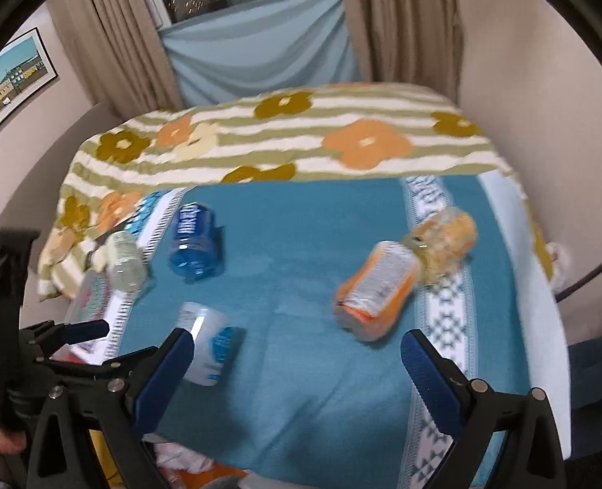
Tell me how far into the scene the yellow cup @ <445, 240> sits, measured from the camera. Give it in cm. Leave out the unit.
22.2
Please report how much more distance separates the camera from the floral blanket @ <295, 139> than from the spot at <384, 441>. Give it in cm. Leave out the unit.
64.4
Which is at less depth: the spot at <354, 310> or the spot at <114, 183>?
spot at <354, 310>
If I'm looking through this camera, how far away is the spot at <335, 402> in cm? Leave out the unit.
20.4
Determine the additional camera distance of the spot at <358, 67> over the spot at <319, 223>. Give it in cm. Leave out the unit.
84.1
